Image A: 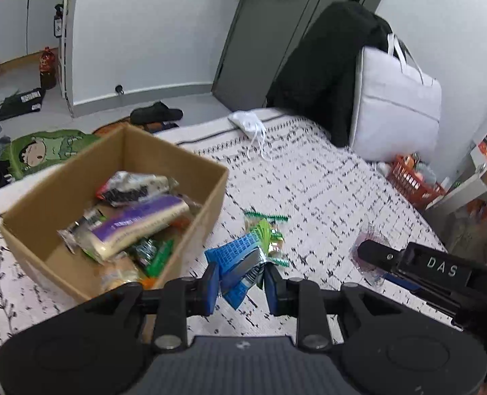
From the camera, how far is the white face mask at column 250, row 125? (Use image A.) 456 mm
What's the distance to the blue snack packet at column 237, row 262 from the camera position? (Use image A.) 134 mm
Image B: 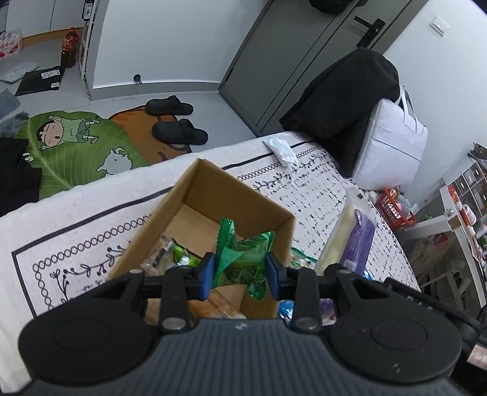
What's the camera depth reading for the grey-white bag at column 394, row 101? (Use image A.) 506 mm
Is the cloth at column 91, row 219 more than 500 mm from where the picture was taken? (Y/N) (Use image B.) N
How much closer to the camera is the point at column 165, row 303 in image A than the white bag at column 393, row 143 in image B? 471 mm
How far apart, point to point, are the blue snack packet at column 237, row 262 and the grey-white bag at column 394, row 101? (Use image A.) 594 mm
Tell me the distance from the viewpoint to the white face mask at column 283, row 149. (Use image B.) 482 mm
